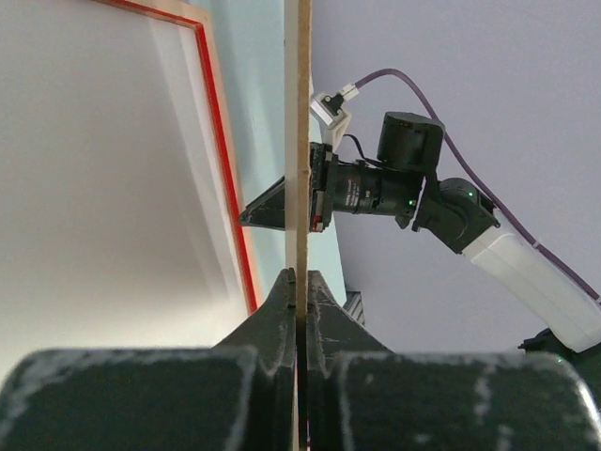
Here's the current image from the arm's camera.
**Question:** Check if pixel 455,147 is closer to camera than pixel 344,164. Write 1 for yes and 0 for no.
**Answer:** 0

**Question:** Where along the depth axis is pixel 53,218, counting from the camera? Reply in plain English.
**Answer:** Pixel 53,218 has a depth from the camera of 29.4 cm.

**Question:** how far away is pixel 205,20 from the camera in this shot
Reply in plain English.
**Answer:** From the viewpoint of this photo, pixel 205,20 is 45.9 cm away.

**Question:** Identify the one closer to the camera: pixel 486,390 or pixel 228,255. Reply in plain English.
**Answer:** Between pixel 486,390 and pixel 228,255, the one more in the foreground is pixel 486,390.

**Question:** Please report the distance between the lens and pixel 411,18. Reply in plain English.
**Answer:** The depth of pixel 411,18 is 71.7 cm.

**Question:** How far from pixel 53,218 is pixel 455,147? Reply in plain English.
**Answer:** Going straight from pixel 455,147 to pixel 53,218 covers 67.8 cm.

**Question:** Find the real distance, not the image one, between pixel 411,18 and pixel 228,255. Reply in plain English.
**Answer:** The actual distance between pixel 411,18 and pixel 228,255 is close to 54.9 cm.

